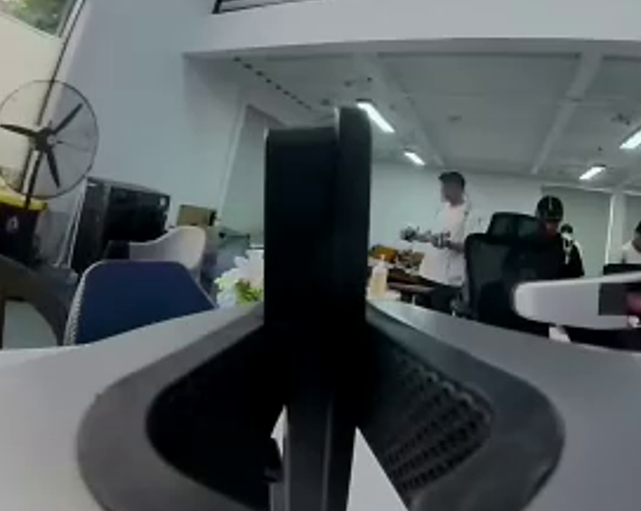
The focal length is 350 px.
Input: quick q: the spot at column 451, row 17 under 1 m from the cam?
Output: No.
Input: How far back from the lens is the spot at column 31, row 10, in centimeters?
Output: 197.3
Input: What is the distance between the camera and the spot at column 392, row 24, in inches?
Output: 86.9
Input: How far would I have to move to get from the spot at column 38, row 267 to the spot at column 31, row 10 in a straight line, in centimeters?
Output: 216.3
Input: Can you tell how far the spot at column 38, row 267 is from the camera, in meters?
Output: 2.519
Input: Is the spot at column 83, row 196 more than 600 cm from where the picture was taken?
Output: No.
